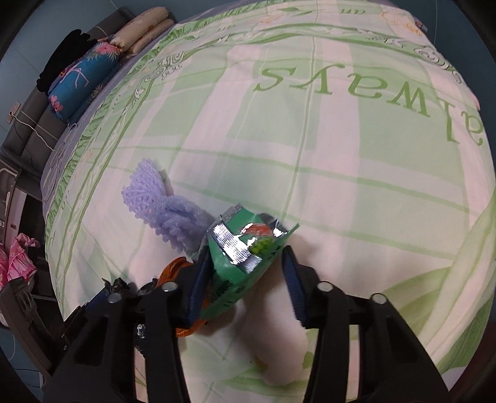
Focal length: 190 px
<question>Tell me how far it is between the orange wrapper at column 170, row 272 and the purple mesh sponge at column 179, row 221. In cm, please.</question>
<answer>4.0 centimeters.</answer>
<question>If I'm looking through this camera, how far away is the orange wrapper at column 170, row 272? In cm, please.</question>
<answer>12.7 centimeters.</answer>
